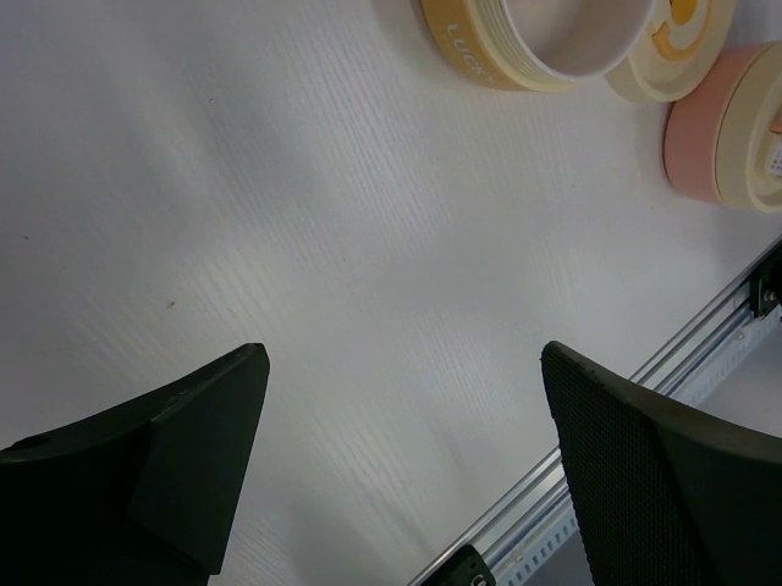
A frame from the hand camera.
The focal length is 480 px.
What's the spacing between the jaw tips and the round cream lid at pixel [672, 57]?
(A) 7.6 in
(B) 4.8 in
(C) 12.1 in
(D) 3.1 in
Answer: (C) 12.1 in
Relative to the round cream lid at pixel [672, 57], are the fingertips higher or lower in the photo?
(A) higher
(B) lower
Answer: (B) lower
